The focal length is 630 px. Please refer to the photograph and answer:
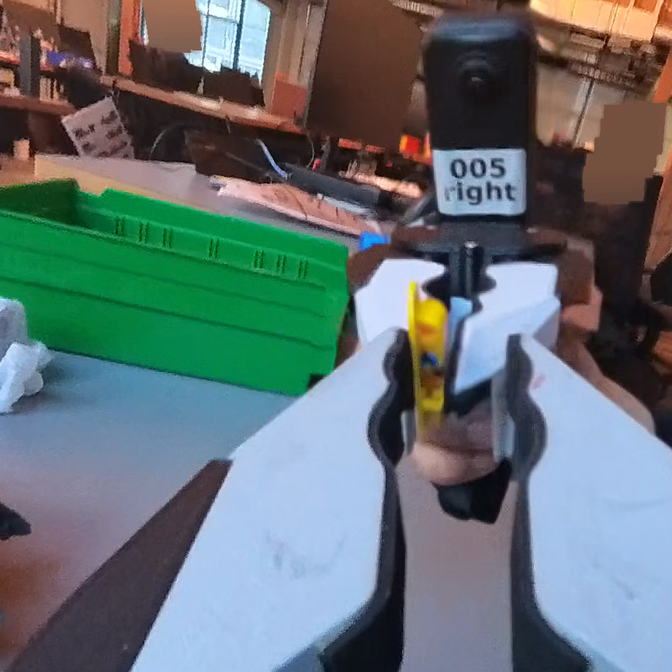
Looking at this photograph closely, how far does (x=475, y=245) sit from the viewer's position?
0.242m

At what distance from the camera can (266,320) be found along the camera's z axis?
521mm

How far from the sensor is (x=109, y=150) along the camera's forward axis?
3593 mm

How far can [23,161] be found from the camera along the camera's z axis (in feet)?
16.995

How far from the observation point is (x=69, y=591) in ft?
0.981
